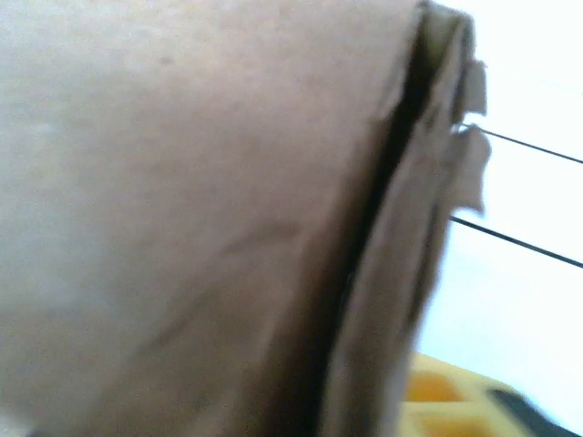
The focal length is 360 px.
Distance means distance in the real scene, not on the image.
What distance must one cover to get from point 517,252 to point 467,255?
1.27 inches

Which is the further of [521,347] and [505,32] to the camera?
[505,32]

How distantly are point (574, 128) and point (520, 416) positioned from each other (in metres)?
0.32

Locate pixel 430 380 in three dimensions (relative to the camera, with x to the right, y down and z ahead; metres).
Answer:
(0.028, 0.032, 0.072)

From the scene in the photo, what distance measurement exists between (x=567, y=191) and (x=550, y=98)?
0.12 metres

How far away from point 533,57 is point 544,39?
16 mm

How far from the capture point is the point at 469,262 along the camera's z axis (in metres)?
0.21

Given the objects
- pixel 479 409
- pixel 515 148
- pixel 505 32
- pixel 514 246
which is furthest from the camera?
pixel 505 32

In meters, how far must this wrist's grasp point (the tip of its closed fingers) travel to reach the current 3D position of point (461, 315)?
0.13

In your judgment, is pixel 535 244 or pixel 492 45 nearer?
pixel 535 244

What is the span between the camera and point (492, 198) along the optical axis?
23.8cm

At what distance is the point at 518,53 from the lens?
0.34m

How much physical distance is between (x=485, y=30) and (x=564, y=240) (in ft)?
0.76

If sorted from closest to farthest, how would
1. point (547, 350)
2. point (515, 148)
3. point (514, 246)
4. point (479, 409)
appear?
1. point (479, 409)
2. point (547, 350)
3. point (514, 246)
4. point (515, 148)

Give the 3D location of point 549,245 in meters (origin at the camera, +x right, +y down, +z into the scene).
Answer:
(0.159, 0.014, 0.219)

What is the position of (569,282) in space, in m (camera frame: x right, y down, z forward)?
(0.160, 0.035, 0.204)

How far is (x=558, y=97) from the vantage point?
12.39 inches

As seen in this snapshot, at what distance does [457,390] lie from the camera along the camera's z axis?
7.1 centimetres

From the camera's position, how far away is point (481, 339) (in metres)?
0.18

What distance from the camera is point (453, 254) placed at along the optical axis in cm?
21.0

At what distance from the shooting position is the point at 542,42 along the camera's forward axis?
1.091 feet

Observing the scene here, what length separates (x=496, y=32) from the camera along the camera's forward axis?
34.1 cm

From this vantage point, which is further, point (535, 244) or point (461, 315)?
point (535, 244)

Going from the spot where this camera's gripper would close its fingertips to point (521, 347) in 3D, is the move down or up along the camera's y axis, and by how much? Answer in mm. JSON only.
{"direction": "down", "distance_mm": 29}

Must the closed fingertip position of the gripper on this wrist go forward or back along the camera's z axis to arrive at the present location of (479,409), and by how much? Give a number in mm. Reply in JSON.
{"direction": "back", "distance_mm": 36}

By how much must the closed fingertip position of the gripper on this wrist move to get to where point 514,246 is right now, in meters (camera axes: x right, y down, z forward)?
(0.133, -0.020, 0.124)

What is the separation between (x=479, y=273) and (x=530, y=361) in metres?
0.05
